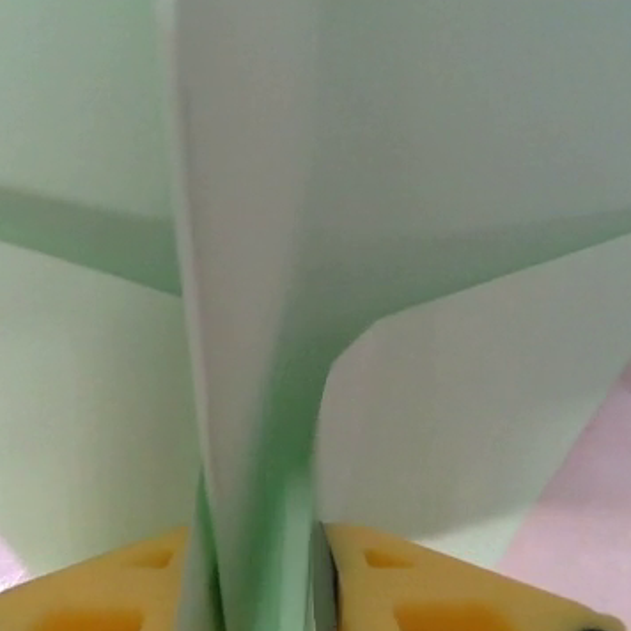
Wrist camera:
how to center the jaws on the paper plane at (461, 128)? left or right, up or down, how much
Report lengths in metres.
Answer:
Right 0.026 m, up 0.052 m
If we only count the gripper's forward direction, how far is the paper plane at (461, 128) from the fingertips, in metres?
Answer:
~0.025 m
